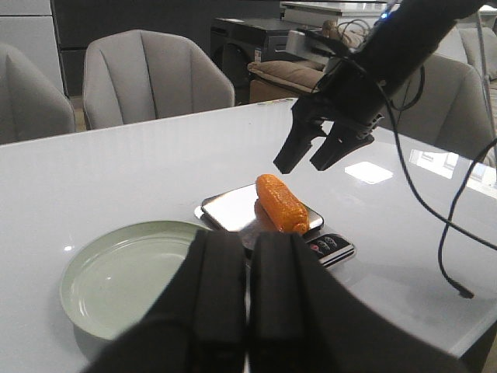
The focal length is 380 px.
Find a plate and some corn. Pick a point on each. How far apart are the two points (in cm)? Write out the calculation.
Plate: pixel (114, 279), depth: about 45.0 cm
Corn: pixel (289, 215), depth: about 47.6 cm
Offset across the image: about 22.0 cm
Depth offset = 47.6 - 45.0 = 2.6 cm
Distance = sqrt(offset across the image^2 + depth offset^2) = sqrt(22.0^2 + 2.6^2) = 22.2 cm
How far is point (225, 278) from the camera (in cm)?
8.8
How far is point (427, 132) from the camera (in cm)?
114.8
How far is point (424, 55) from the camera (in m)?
0.36
